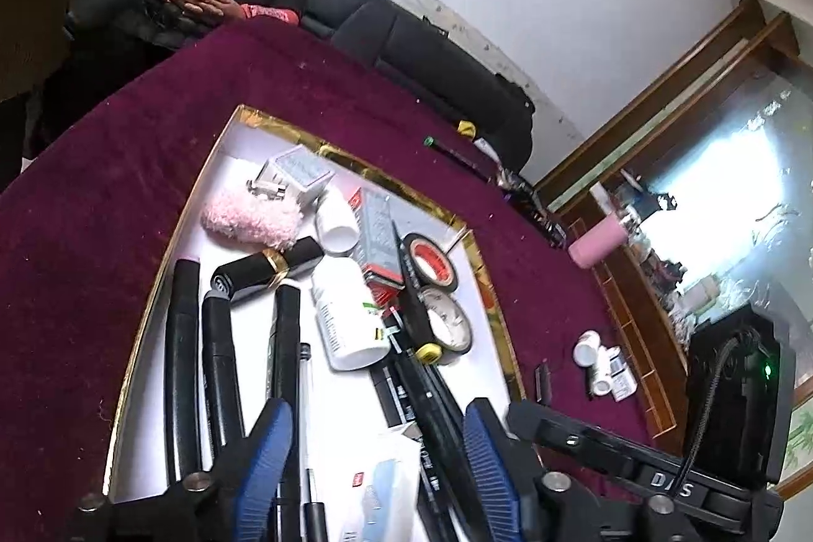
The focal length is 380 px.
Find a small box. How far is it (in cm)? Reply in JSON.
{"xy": [377, 257], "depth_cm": 24.4}
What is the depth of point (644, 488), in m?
0.119
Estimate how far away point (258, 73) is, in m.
0.345
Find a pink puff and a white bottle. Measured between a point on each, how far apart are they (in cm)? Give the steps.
Pink puff: at (239, 215), depth ≈ 19.0 cm
White bottle: at (349, 321), depth ≈ 19.6 cm
Gap across the image ≈ 8.2 cm
Depth gap = 19.6 - 19.0 = 0.6 cm
Straight-line distance = √(gap across the image² + depth gap²) = √(8.2² + 0.6²) = 8.2 cm
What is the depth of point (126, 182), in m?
0.179
